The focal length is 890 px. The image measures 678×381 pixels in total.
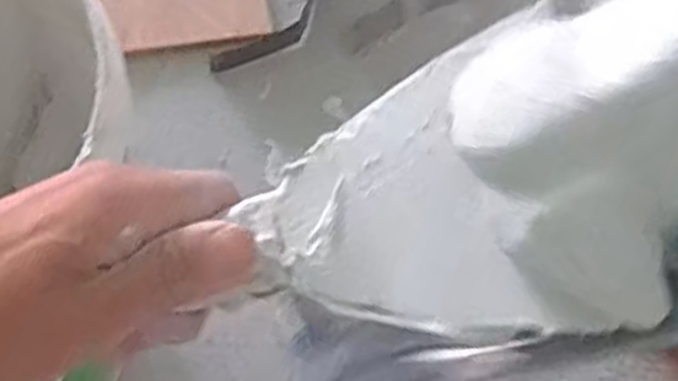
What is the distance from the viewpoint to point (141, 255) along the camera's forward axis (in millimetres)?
273

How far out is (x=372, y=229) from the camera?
27.8 cm

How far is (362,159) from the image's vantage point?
284 millimetres

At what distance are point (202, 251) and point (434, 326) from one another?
0.238 feet

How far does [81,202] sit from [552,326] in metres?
0.141

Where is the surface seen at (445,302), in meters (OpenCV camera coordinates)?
(0.030, 0.032, 0.265)

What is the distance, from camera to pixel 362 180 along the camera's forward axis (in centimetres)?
28.3

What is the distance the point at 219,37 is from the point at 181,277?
65.9 cm

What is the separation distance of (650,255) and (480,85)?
0.065 m

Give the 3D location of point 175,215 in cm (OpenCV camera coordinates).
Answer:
(-5.3, 0.8, 28.3)

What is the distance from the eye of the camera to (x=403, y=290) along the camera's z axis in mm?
272

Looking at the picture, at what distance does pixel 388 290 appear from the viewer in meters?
0.274

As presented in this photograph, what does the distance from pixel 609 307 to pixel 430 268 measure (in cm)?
4.9

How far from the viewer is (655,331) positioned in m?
0.245

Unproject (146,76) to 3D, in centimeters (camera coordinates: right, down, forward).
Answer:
(-19.7, -11.6, 89.1)

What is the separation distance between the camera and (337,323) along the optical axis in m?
0.346

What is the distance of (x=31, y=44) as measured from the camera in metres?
0.571

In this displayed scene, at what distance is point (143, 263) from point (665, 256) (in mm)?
147
